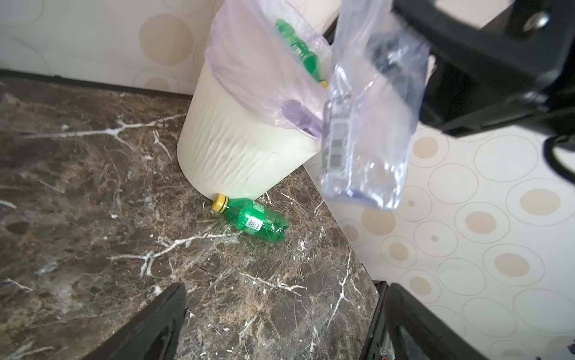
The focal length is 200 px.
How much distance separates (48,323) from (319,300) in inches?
17.03

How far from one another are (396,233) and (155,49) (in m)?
0.789

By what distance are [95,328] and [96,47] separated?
427 millimetres

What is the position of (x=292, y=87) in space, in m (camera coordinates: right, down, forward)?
(0.008, -0.095, 0.222)

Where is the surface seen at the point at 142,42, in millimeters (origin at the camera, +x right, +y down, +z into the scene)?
(-283, -254, 397)

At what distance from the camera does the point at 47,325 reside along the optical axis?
0.214 metres

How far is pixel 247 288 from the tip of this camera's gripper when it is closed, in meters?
0.316

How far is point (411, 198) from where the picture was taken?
606 millimetres

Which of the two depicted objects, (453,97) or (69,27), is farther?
(69,27)

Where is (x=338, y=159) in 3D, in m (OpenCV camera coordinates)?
(0.032, -0.011, 0.122)

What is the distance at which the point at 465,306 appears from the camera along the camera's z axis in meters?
0.571

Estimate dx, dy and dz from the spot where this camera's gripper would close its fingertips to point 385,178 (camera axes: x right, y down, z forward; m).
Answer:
(0.062, -0.052, 0.028)

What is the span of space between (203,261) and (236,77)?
279 mm

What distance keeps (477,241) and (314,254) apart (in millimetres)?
434

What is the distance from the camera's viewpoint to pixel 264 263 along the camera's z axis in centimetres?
42.1

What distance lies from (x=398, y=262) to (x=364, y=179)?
0.674 m

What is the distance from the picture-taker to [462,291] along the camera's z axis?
1.868ft

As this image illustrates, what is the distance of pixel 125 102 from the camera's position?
39.7cm

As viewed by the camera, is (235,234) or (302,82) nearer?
(302,82)

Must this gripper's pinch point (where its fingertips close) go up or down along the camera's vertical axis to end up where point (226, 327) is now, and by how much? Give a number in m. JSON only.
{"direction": "down", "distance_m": 0.167}

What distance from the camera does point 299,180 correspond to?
65.6cm

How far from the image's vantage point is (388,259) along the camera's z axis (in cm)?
67.6

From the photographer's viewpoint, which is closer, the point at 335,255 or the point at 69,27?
the point at 69,27

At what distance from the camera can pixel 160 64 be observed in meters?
0.450

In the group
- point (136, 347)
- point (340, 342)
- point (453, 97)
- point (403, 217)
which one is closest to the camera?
point (136, 347)

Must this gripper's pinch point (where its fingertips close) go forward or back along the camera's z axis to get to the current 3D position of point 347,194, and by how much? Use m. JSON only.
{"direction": "forward", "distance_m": 0.030}

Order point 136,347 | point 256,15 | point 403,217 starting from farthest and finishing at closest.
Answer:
point 403,217 > point 256,15 > point 136,347
